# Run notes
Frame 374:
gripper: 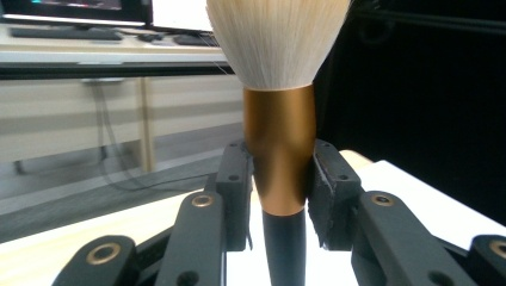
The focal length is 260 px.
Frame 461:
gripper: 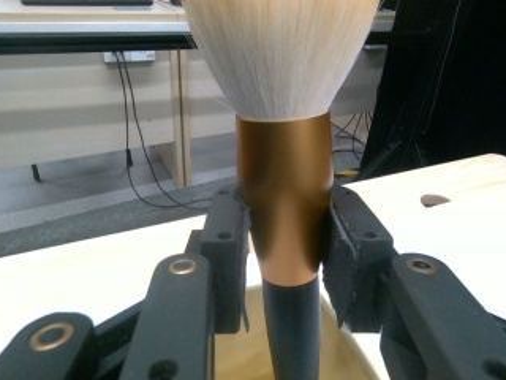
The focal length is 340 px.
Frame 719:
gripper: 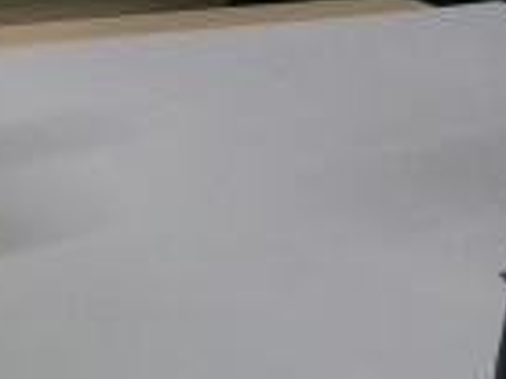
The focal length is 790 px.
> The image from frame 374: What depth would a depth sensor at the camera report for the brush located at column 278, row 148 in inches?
3.4
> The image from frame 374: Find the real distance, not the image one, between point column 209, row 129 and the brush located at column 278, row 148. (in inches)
70.6
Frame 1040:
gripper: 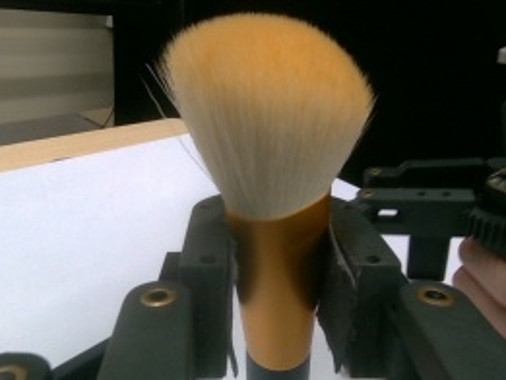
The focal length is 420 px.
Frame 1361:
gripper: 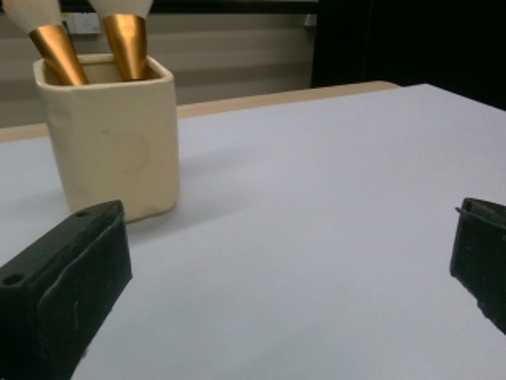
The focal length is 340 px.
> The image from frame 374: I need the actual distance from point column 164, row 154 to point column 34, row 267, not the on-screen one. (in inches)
59.3
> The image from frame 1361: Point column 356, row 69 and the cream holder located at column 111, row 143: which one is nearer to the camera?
cream holder located at column 111, row 143
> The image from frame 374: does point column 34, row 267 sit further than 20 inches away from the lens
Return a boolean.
false
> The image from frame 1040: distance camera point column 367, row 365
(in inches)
3.0
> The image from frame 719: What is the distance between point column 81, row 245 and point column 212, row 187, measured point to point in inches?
3.2
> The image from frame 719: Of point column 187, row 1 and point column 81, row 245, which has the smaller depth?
point column 81, row 245
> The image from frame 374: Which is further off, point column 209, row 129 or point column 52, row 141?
point column 209, row 129
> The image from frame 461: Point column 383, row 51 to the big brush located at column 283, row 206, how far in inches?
73.9
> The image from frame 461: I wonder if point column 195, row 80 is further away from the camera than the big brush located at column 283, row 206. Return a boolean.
true
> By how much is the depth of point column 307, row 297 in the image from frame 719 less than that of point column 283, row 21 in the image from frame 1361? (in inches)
56.6
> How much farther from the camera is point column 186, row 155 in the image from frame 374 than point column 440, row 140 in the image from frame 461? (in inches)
15.3
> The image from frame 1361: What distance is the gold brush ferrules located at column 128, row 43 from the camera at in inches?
10.0
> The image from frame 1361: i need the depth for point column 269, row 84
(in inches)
74.4
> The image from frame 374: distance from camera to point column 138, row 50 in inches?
46.5
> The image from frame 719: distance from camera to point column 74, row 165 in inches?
13.8
